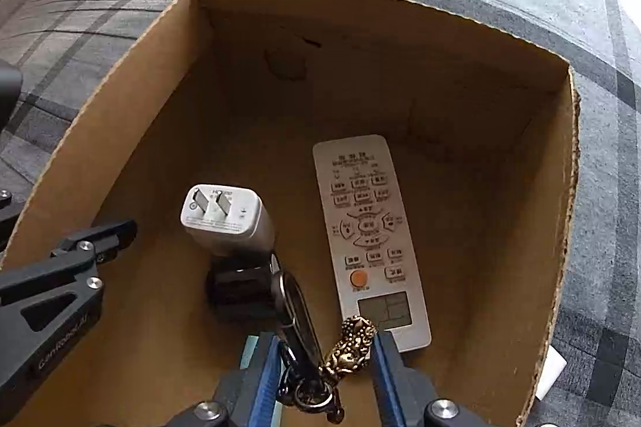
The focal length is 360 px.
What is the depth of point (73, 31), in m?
0.325
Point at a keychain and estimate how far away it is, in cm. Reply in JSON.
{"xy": [349, 352], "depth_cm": 14.0}
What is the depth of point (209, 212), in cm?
17.8
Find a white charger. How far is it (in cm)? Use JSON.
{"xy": [225, 216], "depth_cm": 17.7}
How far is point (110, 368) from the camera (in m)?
0.204
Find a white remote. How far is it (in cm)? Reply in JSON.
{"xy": [370, 230], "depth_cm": 20.1}
